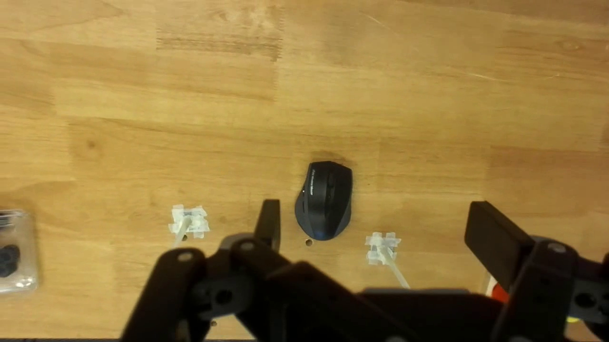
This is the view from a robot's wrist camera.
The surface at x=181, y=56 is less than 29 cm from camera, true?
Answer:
No.
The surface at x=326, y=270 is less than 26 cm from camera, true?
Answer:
No.
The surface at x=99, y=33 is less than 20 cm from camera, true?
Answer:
No.
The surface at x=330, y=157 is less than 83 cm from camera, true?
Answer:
Yes.
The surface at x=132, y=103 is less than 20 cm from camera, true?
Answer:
No.
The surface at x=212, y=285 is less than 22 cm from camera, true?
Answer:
Yes.
